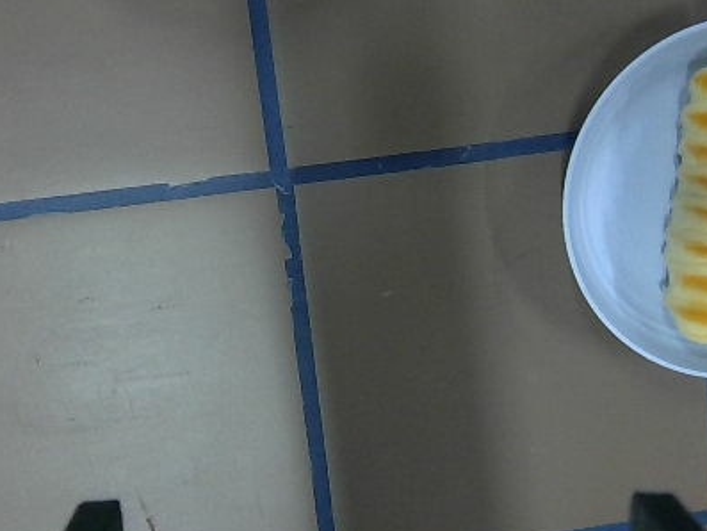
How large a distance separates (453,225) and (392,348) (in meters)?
0.08

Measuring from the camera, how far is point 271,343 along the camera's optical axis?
479 millimetres

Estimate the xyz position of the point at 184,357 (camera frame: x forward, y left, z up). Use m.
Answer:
(0.476, 0.098, -0.053)

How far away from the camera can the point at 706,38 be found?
453 mm

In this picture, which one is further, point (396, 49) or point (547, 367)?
point (547, 367)

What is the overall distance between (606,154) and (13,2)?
1.109 feet

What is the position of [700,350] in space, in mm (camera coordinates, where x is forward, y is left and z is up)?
(502, -204, -49)

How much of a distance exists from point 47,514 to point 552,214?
34.4 cm

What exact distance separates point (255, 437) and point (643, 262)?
0.25 metres

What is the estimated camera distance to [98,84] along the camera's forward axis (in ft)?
1.44

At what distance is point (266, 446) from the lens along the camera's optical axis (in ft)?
1.61

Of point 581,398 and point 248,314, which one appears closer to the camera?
point 248,314

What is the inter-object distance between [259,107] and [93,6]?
4.09 inches

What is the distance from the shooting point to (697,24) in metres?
0.45

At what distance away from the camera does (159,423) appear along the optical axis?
48.2 centimetres

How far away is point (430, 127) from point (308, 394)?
170mm

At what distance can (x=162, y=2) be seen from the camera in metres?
0.43

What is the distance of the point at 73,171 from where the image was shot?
1.469 feet

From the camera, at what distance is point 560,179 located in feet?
1.57

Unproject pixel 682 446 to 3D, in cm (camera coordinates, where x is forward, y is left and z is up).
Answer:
(52.1, -20.0, -10.9)

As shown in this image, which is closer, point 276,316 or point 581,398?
point 276,316
